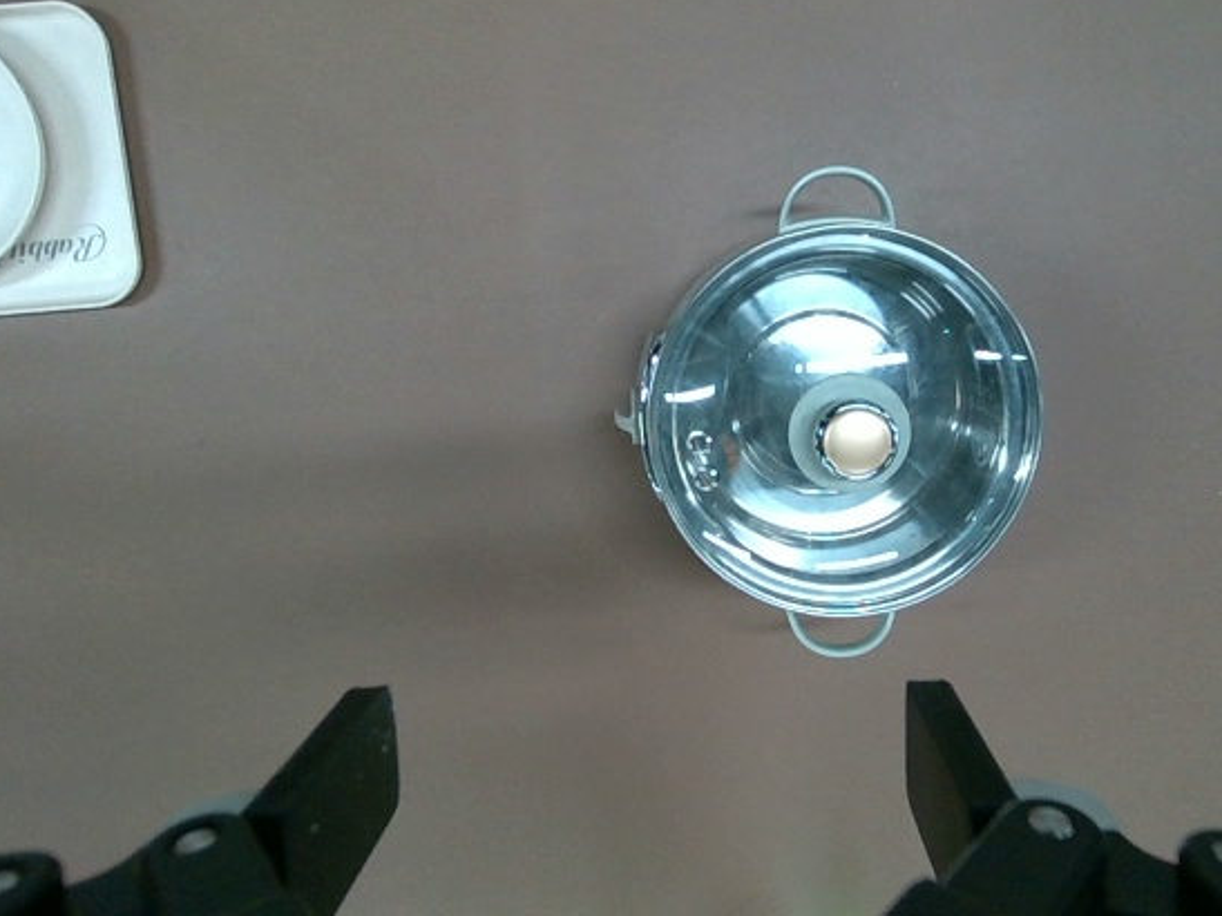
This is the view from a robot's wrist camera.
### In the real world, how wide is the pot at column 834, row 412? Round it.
10 inches

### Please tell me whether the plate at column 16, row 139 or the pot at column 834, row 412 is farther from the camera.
the plate

